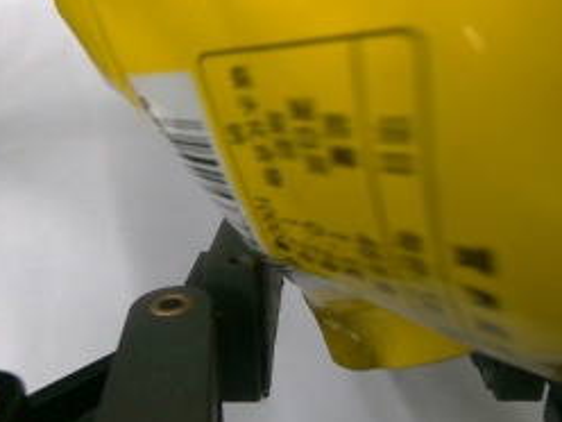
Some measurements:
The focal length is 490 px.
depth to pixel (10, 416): 57 mm.
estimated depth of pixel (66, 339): 160 mm.
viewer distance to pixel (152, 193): 185 mm.
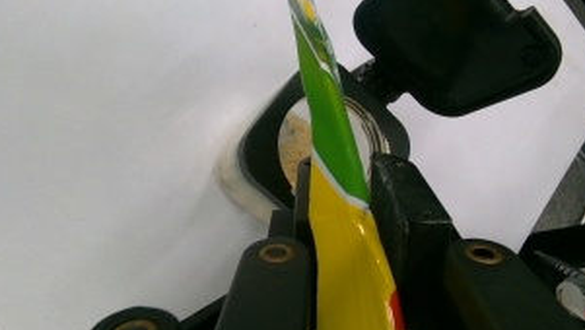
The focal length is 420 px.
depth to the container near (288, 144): 199 mm.
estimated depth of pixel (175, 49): 267 mm.
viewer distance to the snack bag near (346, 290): 80 mm.
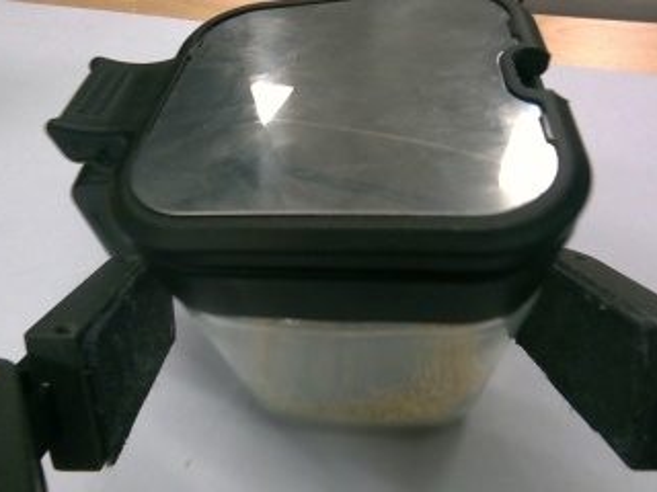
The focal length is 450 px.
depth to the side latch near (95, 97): 83 mm.
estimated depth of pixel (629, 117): 194 mm.
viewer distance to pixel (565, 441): 122 mm.
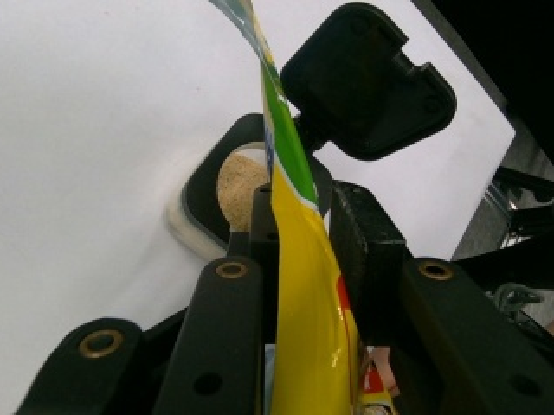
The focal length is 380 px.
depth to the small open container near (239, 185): 203 mm.
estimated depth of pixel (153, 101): 269 mm.
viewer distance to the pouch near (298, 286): 81 mm.
